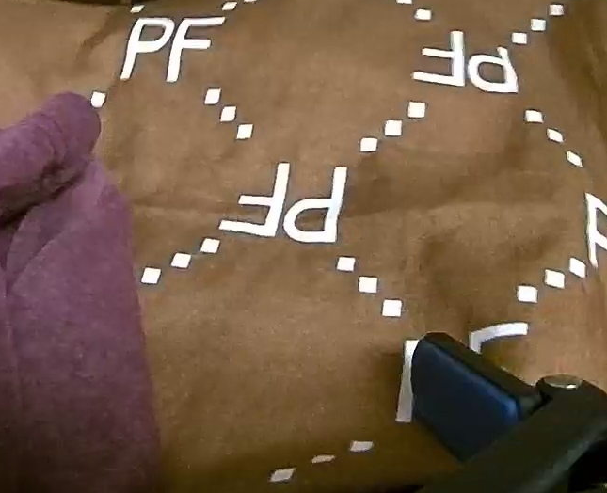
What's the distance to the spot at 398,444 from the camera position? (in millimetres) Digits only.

141

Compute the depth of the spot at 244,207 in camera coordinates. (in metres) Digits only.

0.201

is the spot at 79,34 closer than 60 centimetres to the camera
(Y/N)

Y

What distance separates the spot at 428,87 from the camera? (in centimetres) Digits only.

20.8

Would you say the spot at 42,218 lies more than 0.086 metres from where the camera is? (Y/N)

Y

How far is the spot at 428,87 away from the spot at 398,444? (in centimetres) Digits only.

11.2

